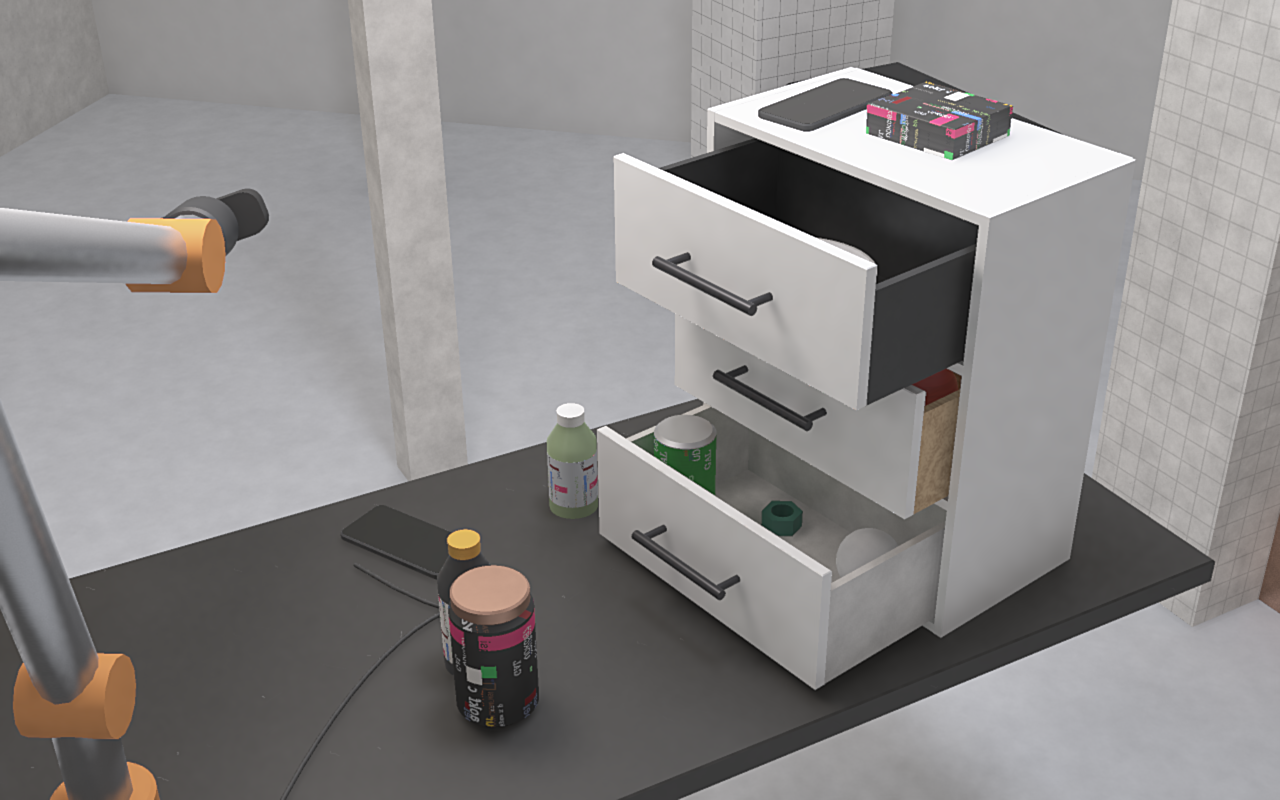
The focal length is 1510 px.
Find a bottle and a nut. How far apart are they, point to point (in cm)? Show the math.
Bottle: pixel (572, 465), depth ≈ 164.5 cm
Nut: pixel (782, 518), depth ≈ 161.9 cm
Offset across the image ≈ 23.4 cm
Depth offset = 164.5 - 161.9 = 2.6 cm
Total distance = √(offset across the image² + depth offset²) = √(23.4² + 2.6²) = 23.5 cm
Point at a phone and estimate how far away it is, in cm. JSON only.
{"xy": [400, 539], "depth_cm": 163.5}
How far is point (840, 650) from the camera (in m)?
1.418
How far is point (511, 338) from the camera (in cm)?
369.3
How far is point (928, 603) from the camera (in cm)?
148.8
